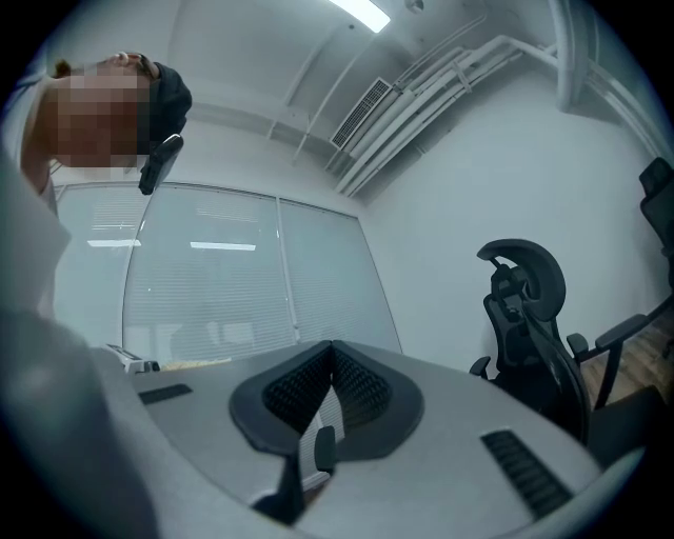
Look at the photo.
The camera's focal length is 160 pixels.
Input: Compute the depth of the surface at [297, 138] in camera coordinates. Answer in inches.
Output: Approx. 73.9 in.
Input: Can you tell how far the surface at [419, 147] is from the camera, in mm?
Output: Approx. 1620 mm.
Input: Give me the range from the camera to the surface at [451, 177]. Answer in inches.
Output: Approx. 52.9 in.
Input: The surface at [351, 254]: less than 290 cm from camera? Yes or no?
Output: Yes.
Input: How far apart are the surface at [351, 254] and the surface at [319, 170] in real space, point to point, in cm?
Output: Approx. 138.0 cm.
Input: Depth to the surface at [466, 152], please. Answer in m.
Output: Approx. 1.179 m.
